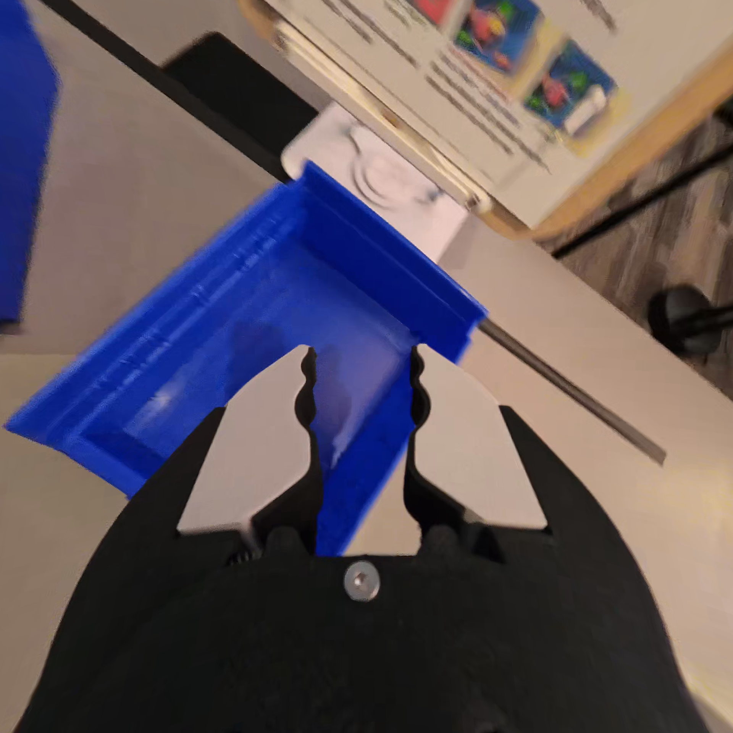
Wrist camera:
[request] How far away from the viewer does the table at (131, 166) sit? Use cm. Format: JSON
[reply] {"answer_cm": 32.1}
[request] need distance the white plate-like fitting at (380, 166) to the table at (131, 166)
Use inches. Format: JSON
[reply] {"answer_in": 10.9}
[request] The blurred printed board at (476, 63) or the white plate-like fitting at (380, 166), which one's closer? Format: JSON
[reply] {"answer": "blurred printed board"}
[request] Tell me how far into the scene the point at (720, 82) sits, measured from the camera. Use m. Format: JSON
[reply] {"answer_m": 0.177}
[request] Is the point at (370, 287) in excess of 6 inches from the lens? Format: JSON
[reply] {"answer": true}
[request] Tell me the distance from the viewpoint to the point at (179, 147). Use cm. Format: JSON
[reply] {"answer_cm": 33.9}
